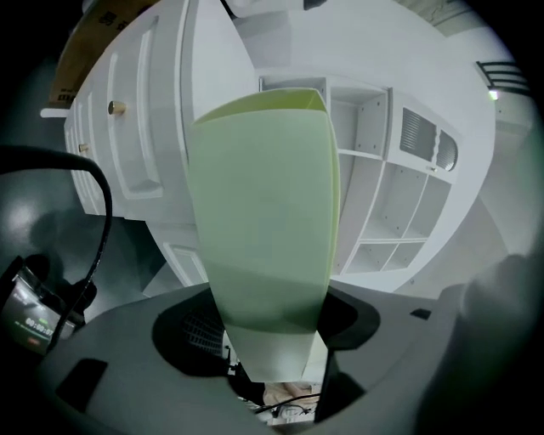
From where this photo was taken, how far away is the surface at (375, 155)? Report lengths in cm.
38.0 centimeters, roughly.

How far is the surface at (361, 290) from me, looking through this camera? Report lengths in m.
Maybe 0.052 meters.

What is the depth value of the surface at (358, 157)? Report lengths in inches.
About 21.8 inches from the camera.

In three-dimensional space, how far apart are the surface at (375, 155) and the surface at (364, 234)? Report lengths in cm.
approx 40.9 centimeters

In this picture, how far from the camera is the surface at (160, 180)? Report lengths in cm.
Depth: 14.0 centimeters.

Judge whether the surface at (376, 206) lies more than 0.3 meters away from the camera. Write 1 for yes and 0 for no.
1

